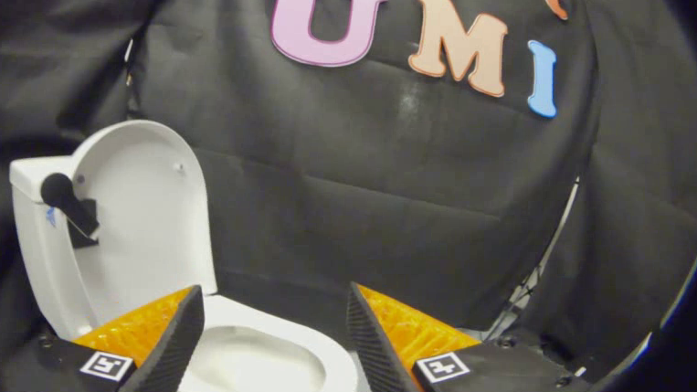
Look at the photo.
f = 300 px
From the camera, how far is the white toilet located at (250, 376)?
45.3 centimeters, roughly.
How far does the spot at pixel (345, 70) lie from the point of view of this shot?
Roughly 71.2 centimeters.
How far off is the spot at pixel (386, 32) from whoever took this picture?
68.2 centimeters from the camera.
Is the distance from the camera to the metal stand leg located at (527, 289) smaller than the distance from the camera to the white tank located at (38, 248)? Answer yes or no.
no
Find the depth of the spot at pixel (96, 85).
Roughly 47.0 centimeters from the viewpoint.
